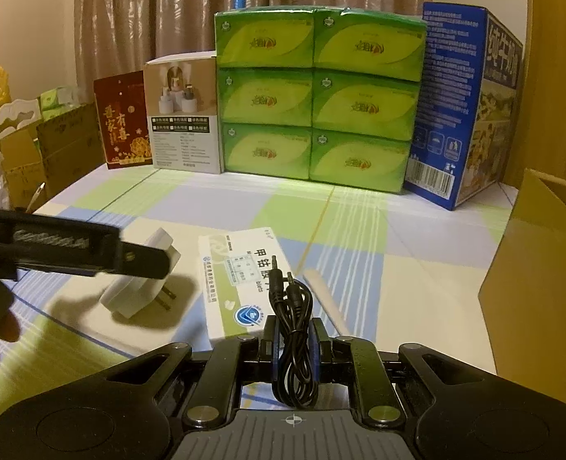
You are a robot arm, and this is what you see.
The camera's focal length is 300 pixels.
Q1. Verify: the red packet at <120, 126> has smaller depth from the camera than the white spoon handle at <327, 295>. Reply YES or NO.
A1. NO.

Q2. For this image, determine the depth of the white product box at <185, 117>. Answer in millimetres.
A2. The white product box at <185, 117> lies at roughly 425 millimetres from the camera.

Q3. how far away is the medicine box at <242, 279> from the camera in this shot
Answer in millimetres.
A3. In this image, the depth of the medicine box at <242, 279> is roughly 230 millimetres.

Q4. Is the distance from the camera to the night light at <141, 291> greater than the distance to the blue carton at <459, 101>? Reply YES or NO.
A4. NO.

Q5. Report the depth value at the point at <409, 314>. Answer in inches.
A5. The camera sees the point at <409, 314> at a depth of 9.1 inches.

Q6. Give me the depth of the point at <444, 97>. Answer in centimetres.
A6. The point at <444, 97> lies at roughly 32.6 centimetres from the camera.

